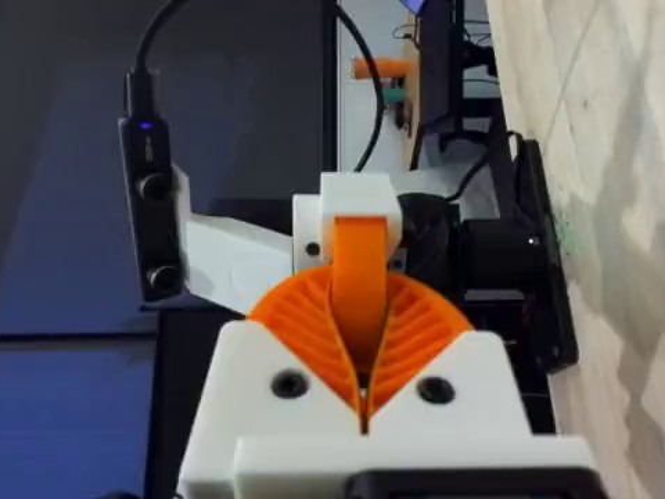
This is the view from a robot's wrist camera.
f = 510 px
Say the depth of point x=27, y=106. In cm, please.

Maybe 249.5 cm.

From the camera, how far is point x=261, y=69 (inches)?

Roughly 96.0 in from the viewpoint.

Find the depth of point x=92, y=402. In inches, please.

Maybe 86.0 in.

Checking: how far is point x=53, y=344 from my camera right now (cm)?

It's 225.2 cm away.

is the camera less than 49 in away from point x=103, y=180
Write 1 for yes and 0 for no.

0

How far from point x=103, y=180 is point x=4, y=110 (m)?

It's about 0.634 m.

